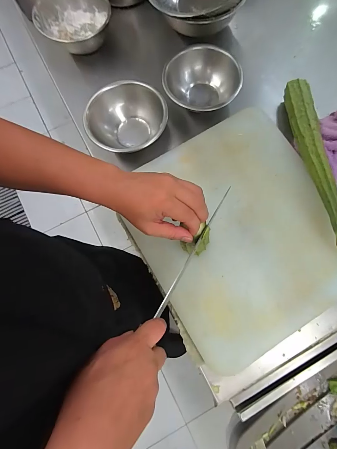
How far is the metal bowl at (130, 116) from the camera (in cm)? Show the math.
Edge pixels: (83, 116), (168, 116)
Actual span: about 16.6 cm
Apparent span = 168 - 83 = 85 px
Focal length: about 240 px
Depth = focal length * actual span / apparent span = 240 * 16.6 / 85 = 46.9 cm
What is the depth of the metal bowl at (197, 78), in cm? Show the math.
Edge pixels: (162, 78), (243, 78)
Actual span: about 16.6 cm
Apparent span = 243 - 162 = 81 px
Depth = focal length * actual span / apparent span = 240 * 16.6 / 81 = 49.2 cm
